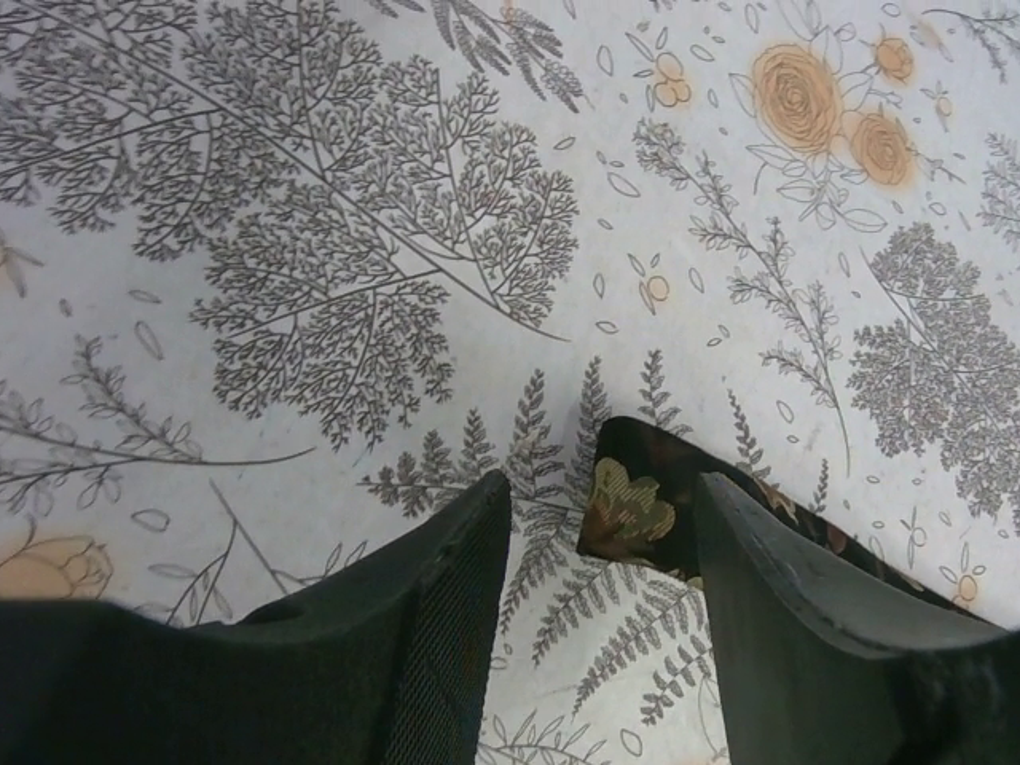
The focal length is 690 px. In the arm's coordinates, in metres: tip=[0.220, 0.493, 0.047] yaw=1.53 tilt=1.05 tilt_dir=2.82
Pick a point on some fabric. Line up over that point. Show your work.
Fabric: at (348, 239)
Spot straight below the gripper: (540, 473)
Error right in the image: about -0.050 m
Error up in the image: about 0.058 m
Image right, in the arm's axes = (cos(yaw), sin(yaw)) = (cos(1.53), sin(1.53)) = (0.041, 0.999)
Image up, in the arm's axes = (-sin(yaw), cos(yaw)) = (-0.999, 0.041)
Move = error right * image right + error up * image up = -0.050 * (0.041, 0.999) + 0.058 * (-0.999, 0.041) = (-0.060, -0.048) m
Goal = tip + move = (0.220, 0.493) + (-0.060, -0.048) = (0.160, 0.445) m
Length of the move = sqrt((-0.060)^2 + (-0.048)^2) = 0.077 m
Lined up to begin with (within 0.02 m)? 0.077 >= 0.02, so no
